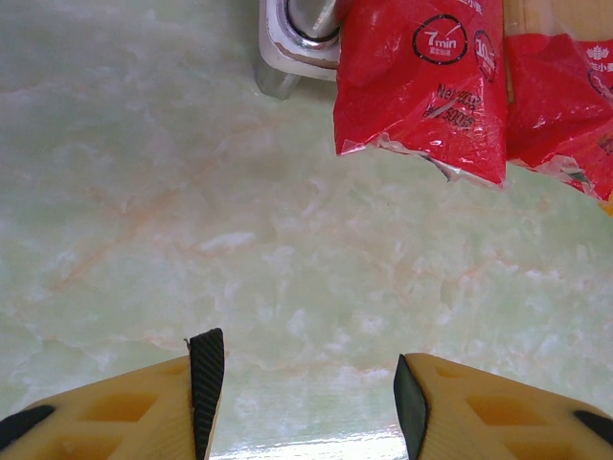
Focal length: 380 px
Which has more distance from the camera: the point at (x=469, y=65) or the point at (x=59, y=116)? Looks like the point at (x=59, y=116).
So how far away from us is the point at (x=128, y=265) in this picture? It's about 19.3 centimeters away.
closest to cam between the point at (x=510, y=178) and the point at (x=296, y=172)? It's the point at (x=296, y=172).
Does the point at (x=83, y=159) fall at a range of less than 40 centimeters from the camera? (Y/N) Y
please estimate depth for the point at (x=270, y=227) Maybe 22.0 centimeters.
So how far is the point at (x=469, y=65) from the point at (x=128, y=265)? 18.1 centimeters
